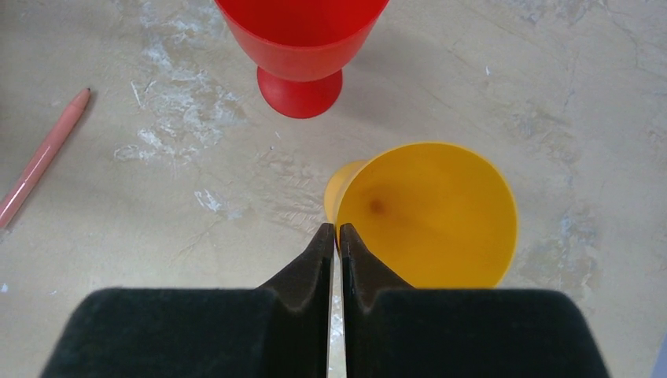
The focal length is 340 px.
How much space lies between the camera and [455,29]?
31.9cm

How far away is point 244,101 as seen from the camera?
29.9 cm

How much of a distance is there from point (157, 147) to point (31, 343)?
0.198 m

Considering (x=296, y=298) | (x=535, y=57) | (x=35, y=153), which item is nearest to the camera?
(x=296, y=298)

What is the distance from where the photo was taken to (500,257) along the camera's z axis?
15.3cm

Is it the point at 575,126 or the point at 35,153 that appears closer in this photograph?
the point at 35,153

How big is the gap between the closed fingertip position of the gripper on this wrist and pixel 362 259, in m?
0.050

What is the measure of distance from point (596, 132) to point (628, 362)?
24.7 centimetres

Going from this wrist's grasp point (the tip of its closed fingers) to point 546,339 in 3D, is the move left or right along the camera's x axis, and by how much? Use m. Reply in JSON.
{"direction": "right", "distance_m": 0.021}

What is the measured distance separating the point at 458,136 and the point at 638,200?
20.9 cm

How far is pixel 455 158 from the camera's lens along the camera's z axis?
0.160 m

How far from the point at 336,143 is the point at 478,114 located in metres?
0.140

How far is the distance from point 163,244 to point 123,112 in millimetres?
118

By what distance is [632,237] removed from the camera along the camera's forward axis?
353mm

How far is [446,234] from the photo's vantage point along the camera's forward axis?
183 millimetres

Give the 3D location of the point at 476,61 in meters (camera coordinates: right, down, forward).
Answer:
(0.130, -0.126, 0.322)

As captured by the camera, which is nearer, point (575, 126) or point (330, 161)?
point (330, 161)

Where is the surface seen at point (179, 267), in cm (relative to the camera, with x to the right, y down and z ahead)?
(-14.1, 6.4, 30.0)

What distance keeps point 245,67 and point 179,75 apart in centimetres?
5.6

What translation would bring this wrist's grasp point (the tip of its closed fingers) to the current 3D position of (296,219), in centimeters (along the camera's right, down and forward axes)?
(-3.7, 0.7, 16.0)

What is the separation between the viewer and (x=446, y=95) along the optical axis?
0.321m

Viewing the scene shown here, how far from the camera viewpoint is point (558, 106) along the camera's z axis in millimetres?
335

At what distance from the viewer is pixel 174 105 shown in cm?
29.2

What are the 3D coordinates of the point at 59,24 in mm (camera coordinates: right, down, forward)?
(-231, -140, 278)

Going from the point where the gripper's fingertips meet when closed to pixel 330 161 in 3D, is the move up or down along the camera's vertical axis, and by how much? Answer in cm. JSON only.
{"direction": "up", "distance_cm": 4.5}

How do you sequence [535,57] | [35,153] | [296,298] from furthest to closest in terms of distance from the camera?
[535,57] → [35,153] → [296,298]
